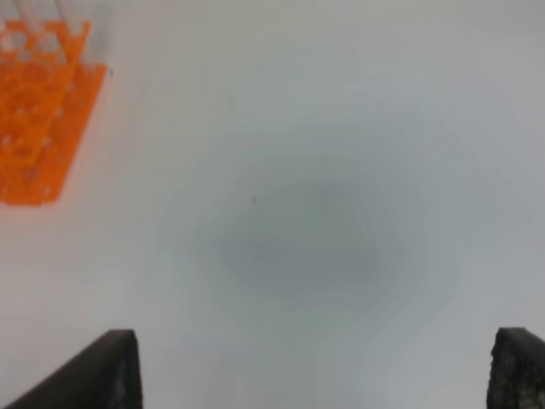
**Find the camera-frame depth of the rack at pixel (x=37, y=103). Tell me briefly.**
The rack at pixel (x=37, y=103) sits about 45.1 cm away.

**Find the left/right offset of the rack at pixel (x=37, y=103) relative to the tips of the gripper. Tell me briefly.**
That's 20.9 cm left.

